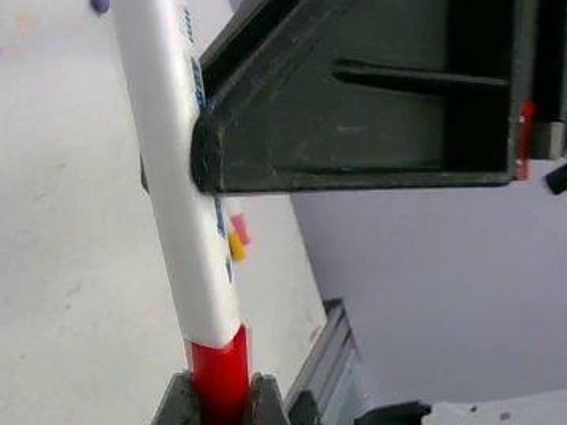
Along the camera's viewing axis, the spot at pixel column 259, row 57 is 11cm out.
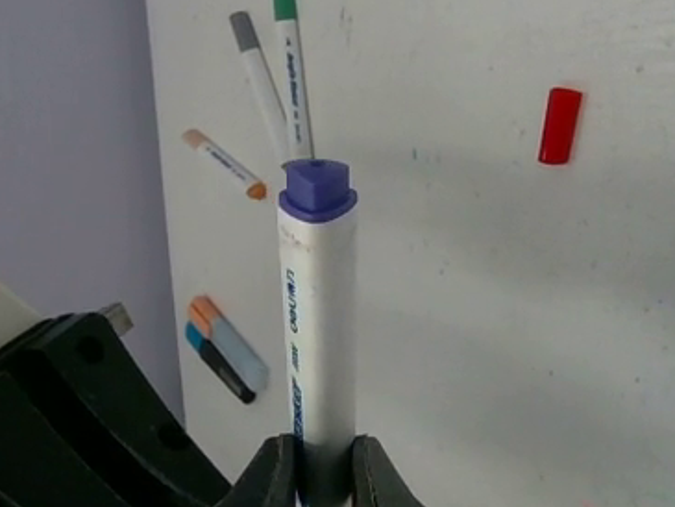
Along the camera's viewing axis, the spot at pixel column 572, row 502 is 33cm out.
